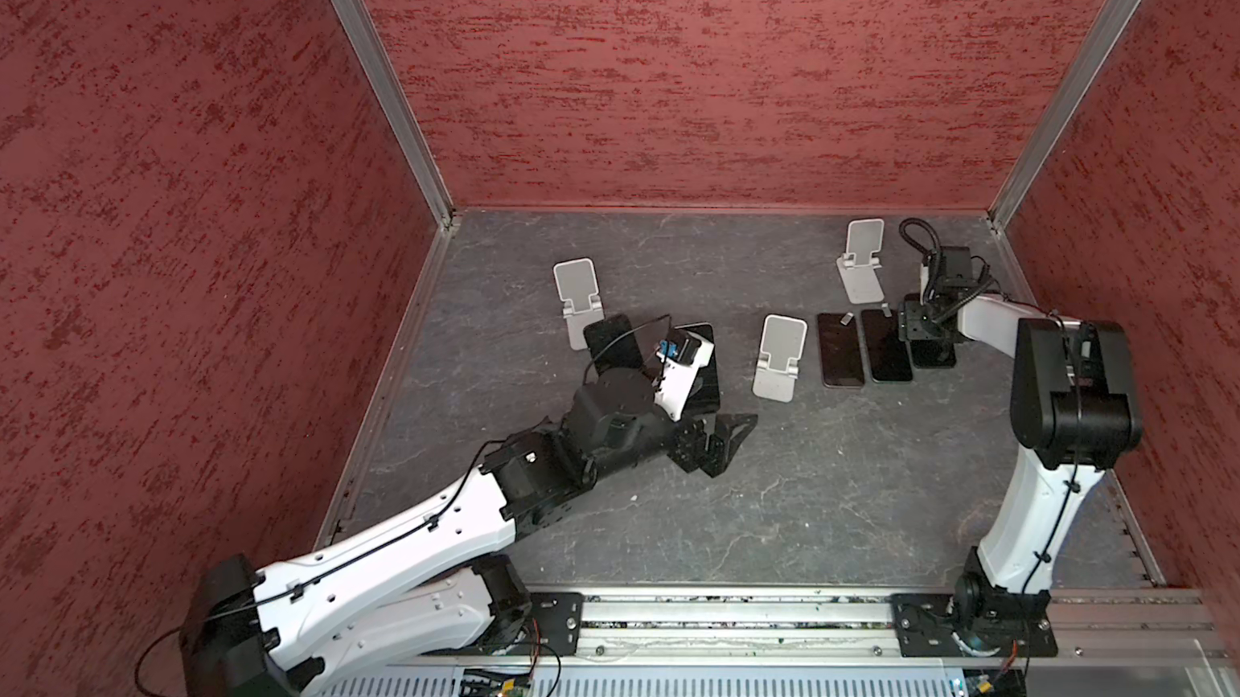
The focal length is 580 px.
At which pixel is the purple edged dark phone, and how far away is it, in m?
(840, 357), 1.008 m
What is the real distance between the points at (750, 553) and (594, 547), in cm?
22.0
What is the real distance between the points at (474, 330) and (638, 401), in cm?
61.8
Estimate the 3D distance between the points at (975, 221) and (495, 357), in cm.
99.5
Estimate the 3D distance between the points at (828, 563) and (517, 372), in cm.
57.2
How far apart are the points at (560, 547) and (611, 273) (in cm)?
49.2
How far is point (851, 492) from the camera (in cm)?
87.1
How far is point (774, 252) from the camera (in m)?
1.167
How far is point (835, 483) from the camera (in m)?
0.880
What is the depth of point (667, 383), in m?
0.623
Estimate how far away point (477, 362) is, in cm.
100.9
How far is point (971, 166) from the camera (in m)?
1.178
